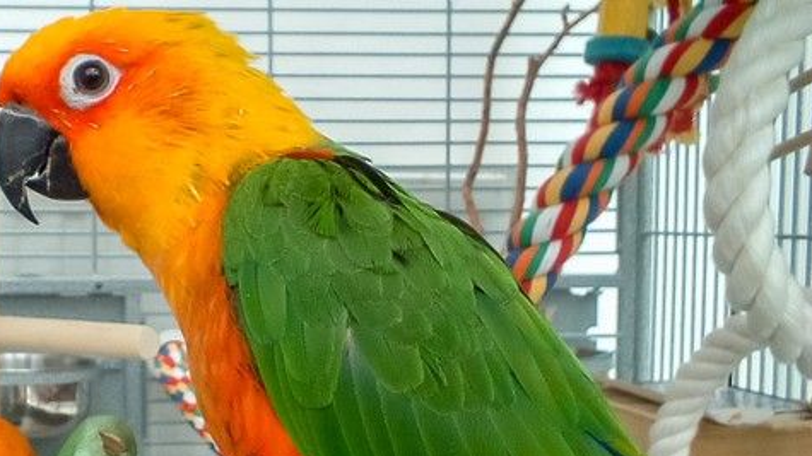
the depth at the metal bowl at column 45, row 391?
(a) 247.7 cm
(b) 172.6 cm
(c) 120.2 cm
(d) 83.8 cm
d
